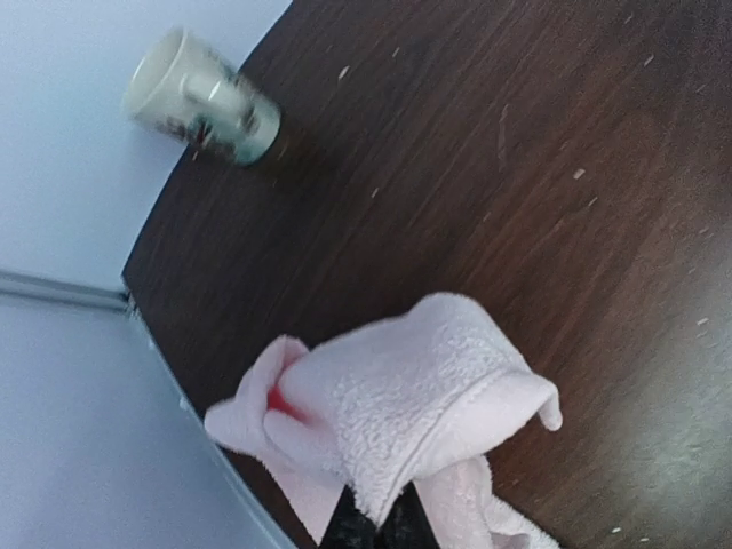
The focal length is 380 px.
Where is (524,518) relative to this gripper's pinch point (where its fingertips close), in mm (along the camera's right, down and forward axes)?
(94, 96, 111)

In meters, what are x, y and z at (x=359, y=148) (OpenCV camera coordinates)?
(-0.013, -0.115, 0.307)

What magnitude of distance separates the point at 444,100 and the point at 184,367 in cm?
35.7

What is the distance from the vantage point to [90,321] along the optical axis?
1.360 ft

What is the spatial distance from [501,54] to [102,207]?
18.64 inches

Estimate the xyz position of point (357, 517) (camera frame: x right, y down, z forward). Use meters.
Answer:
(-0.004, 0.047, 0.068)

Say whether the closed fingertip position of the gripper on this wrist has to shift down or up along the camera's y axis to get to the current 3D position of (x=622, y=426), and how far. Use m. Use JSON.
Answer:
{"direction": "down", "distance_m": 0.032}

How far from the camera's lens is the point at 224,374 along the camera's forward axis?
13.26 inches

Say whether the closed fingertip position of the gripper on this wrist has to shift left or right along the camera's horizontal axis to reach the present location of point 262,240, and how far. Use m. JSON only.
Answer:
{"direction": "left", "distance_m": 0.104}

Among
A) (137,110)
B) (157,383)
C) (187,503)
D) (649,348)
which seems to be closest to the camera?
(649,348)

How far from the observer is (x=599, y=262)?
8.40 inches

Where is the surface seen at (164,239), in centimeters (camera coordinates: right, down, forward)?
(-25.7, -5.7, 41.7)

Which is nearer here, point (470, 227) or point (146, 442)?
point (470, 227)

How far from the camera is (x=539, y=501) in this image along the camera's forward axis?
20.5cm

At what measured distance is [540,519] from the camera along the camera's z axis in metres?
0.202

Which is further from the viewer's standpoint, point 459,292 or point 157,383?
point 157,383

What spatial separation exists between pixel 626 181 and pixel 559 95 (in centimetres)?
8.2

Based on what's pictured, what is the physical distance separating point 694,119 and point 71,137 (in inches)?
22.92

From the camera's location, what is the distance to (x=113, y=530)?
21.8cm

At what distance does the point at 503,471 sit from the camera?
219 millimetres

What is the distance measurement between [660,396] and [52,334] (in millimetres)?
578

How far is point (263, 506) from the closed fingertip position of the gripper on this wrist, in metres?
0.266

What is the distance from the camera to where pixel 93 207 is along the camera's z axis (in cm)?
38.4

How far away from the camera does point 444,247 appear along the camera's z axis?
26.2 centimetres

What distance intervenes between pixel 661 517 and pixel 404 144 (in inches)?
12.80

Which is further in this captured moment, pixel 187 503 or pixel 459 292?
pixel 187 503

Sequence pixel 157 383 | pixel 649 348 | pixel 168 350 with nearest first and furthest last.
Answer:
pixel 649 348, pixel 168 350, pixel 157 383
